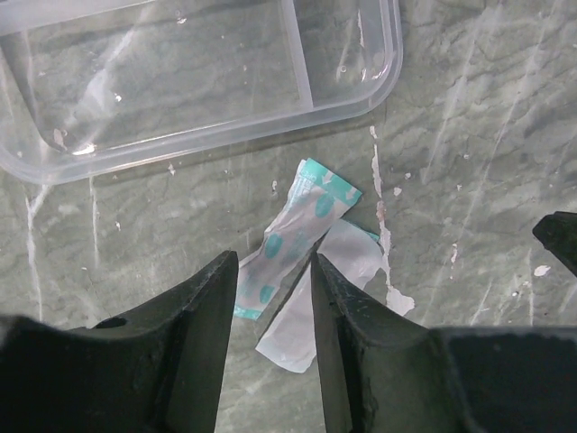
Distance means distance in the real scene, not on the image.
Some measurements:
The Euclidean distance from point [205, 277] to point [486, 143] measures 14.1 centimeters.
As the crow flies, point [179, 189] to point [37, 243] is 7.4 centimeters.
Point [179, 189] is at a depth of 16.2 centimeters.
In the real scene, point [274, 238] and point [38, 85] are separated by 11.7 centimeters, point to point.
